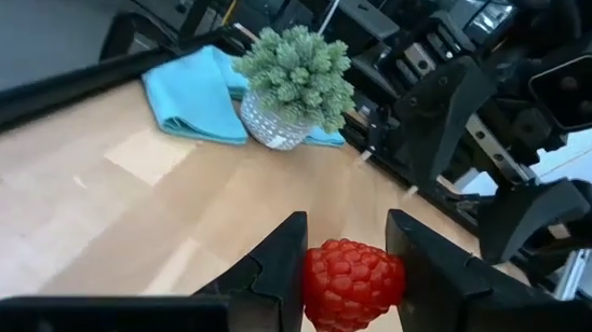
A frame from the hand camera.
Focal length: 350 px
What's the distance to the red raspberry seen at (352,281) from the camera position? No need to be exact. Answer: ~8 cm
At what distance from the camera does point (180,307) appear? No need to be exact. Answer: ~4 cm
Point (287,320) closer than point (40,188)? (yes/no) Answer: yes
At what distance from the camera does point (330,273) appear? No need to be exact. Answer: ~8 cm
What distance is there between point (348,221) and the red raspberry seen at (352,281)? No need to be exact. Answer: ~36 cm
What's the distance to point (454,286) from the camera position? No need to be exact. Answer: ~6 cm
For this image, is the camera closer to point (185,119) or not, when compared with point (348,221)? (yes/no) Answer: yes
